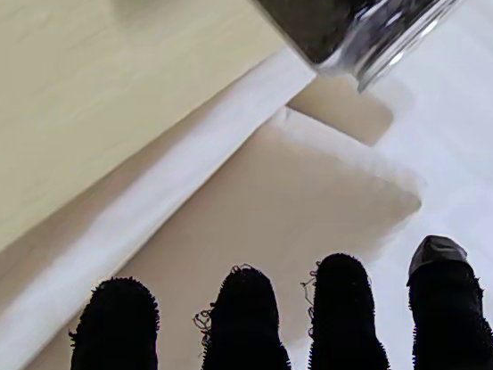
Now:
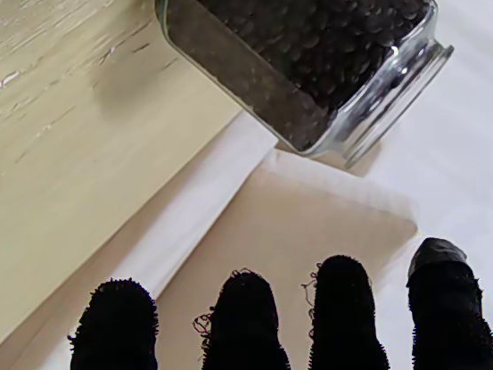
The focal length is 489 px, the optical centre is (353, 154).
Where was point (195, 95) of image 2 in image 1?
[211, 28]
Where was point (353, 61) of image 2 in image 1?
out of view
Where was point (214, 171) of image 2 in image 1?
[221, 121]
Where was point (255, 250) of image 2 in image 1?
[253, 204]
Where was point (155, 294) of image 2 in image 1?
[147, 235]
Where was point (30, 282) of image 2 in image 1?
[22, 196]
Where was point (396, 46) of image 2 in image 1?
out of view
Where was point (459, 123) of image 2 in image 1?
[475, 106]
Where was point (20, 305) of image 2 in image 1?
[9, 222]
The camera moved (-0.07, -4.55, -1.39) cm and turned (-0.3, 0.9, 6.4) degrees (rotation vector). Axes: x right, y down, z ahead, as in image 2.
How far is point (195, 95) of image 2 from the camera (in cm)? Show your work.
Match in image 1: (211, 28)
Lens distortion: small
Without the rotation = (211, 28) rotated by (0.3, -0.9, -6.4) degrees = (189, 42)
Disparity in y = 42 - 95 = -53 px
Pixels from centre = 42 - 154 = -112 px
Depth = (focal length × move down - pixels from centre × move ahead) / disparity = (489 × (-4.55) - (-112) × (-1.39)) / (-53) = (-2224.95 - 155.68) / (-53) = -2380.63 / (-53) = 44.9 cm
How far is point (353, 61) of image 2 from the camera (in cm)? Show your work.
Match in image 1: out of view, so can't triangulate
Depth by eye ≈ 23.7 cm
